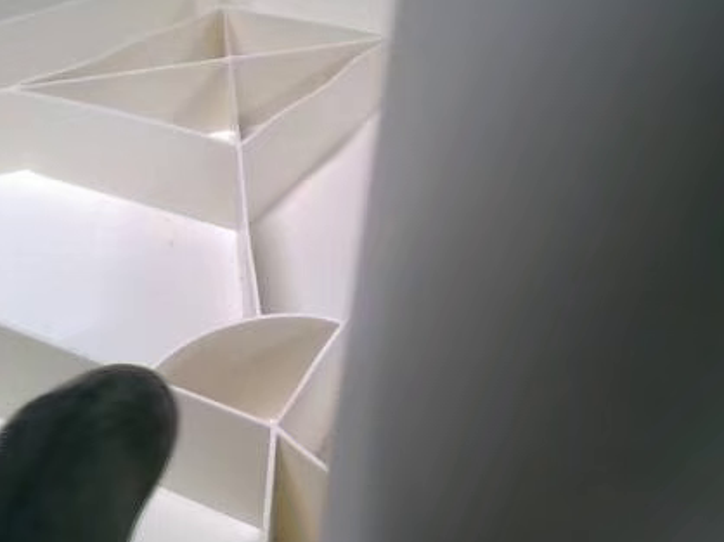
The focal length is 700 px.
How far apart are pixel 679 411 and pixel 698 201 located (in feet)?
0.057

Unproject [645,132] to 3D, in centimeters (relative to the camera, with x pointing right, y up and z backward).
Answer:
(2.1, 1.0, -5.5)

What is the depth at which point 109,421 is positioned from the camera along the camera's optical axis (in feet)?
0.247

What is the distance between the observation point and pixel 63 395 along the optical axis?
0.263 feet

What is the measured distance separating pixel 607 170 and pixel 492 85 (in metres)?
0.018

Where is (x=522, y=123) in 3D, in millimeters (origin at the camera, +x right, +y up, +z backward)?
(14, 13, -65)

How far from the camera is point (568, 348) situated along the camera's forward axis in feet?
0.167

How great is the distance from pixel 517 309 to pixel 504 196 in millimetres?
17

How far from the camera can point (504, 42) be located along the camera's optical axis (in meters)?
0.067

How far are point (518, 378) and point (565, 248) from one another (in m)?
0.011

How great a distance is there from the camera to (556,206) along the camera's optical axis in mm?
60

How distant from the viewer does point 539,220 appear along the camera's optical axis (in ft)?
0.205

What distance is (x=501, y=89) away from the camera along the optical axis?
68 millimetres

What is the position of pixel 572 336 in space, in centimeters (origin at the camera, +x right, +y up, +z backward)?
(1.5, -0.5, -5.0)

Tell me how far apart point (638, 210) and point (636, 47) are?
1.2 centimetres

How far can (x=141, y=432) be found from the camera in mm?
81

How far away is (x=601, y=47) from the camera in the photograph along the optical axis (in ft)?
0.181
